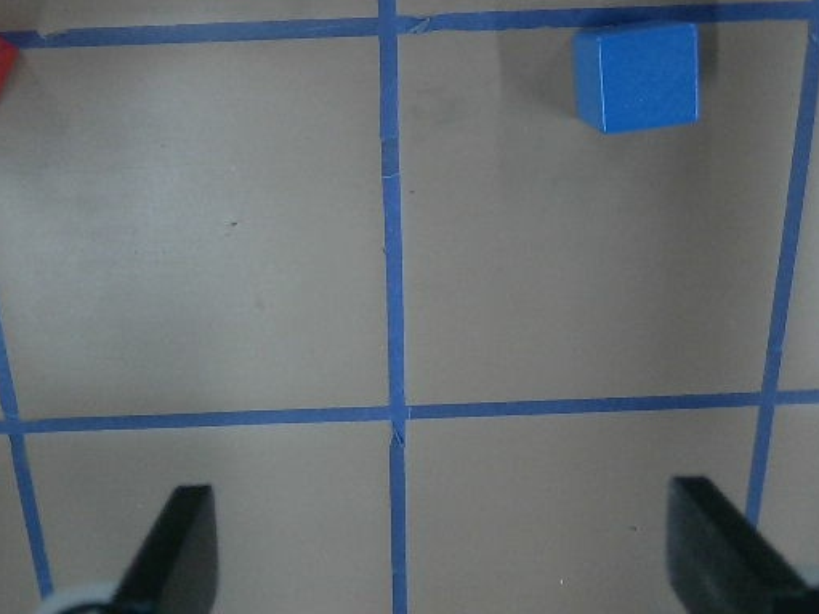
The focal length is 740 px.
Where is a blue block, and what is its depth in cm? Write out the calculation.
Pixel: (637, 72)
Edge pixels: (576, 81), (698, 74)
Size in pixels = √((698 − 576)² + (81 − 74)²) = 122 px
True size ≈ 6.1 cm
Distance = focal length × true size ÷ size in pixels = 740 × 6.1 ÷ 122 = 37.0 cm
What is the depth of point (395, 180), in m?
0.432
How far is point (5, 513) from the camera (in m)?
0.494
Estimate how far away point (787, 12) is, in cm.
40.8
